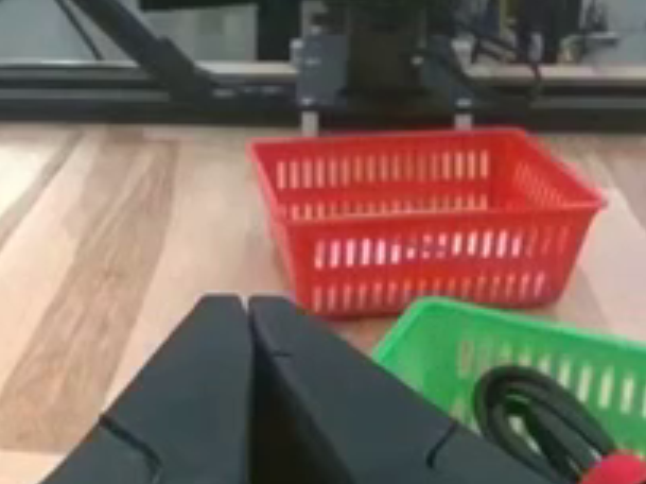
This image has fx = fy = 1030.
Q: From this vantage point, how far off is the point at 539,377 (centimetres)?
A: About 37.6 centimetres
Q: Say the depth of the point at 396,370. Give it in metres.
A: About 0.392 metres
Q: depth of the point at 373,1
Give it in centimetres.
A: About 72.7 centimetres
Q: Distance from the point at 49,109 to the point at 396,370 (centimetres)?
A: About 46.5 centimetres
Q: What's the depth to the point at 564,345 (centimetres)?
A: About 39.7 centimetres
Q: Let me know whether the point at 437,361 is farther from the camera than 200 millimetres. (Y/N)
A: Y
